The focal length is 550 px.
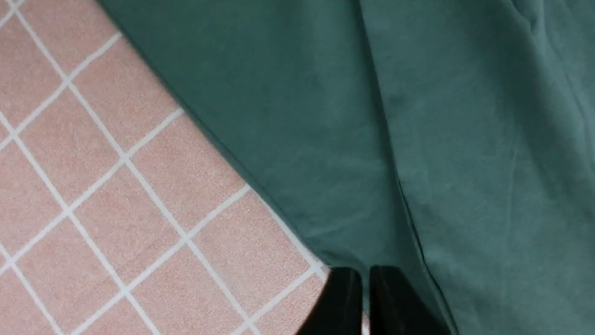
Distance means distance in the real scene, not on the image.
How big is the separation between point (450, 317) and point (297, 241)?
7.4cm

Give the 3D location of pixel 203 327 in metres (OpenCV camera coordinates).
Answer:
(-0.043, 0.074, 0.260)

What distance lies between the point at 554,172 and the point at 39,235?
0.24 meters

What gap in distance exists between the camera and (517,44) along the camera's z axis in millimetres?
225

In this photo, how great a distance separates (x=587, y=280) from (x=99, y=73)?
0.777ft

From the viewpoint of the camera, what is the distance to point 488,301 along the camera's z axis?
8.90 inches

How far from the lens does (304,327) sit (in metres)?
0.09

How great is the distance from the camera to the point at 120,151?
271 millimetres

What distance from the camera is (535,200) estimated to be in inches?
8.78

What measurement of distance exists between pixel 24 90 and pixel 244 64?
113 mm

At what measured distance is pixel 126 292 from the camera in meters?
0.27

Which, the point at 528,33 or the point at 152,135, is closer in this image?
the point at 528,33

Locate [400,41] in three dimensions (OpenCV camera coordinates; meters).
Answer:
(0.045, -0.055, 0.239)

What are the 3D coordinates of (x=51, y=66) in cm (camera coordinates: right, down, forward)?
(-11.8, -4.9, 28.0)

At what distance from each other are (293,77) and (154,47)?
0.224ft

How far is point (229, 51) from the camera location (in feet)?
0.85

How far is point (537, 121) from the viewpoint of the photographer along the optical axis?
0.22 metres

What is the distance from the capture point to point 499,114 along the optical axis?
0.23 m

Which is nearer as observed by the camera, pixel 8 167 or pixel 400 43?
pixel 400 43
